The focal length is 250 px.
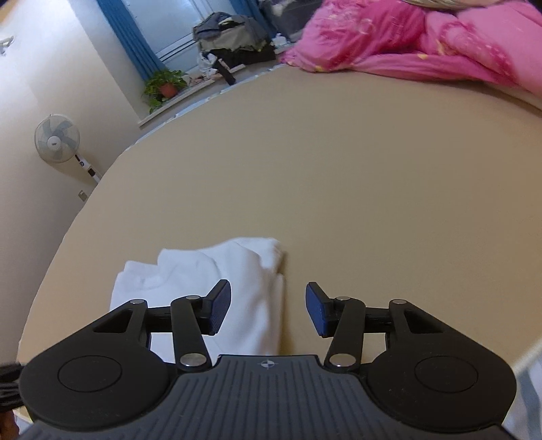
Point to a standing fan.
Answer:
(58, 138)

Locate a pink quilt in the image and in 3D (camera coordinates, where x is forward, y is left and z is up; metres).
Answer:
[423,44], at (0.496, -0.446, 0.538)

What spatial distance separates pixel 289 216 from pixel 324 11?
0.998 metres

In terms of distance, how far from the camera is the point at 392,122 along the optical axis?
1.360 ft

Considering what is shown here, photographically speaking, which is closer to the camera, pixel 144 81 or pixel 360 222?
pixel 360 222

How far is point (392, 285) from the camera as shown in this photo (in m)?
0.216

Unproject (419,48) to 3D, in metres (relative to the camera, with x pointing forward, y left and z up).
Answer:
(0.523, -0.443, 0.536)

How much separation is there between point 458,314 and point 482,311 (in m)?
0.024

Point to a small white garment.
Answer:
(203, 281)

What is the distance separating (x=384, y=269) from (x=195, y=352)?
21.5 centimetres

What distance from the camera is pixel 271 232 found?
334 mm

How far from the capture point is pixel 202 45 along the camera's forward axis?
1.610 meters

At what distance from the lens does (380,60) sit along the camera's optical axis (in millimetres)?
581

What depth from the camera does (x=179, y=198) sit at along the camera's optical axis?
525 millimetres

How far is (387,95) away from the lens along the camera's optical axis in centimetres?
50.2

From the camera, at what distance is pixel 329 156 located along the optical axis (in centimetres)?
40.7

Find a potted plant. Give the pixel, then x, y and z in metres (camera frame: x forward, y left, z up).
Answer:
[164,84], at (1.819, 0.927, 1.240)

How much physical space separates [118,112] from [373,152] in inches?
80.00

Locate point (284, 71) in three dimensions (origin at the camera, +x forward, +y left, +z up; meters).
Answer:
(1.059, -0.060, 0.750)

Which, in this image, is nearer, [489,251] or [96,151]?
[489,251]

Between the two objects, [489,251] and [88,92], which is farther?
[88,92]
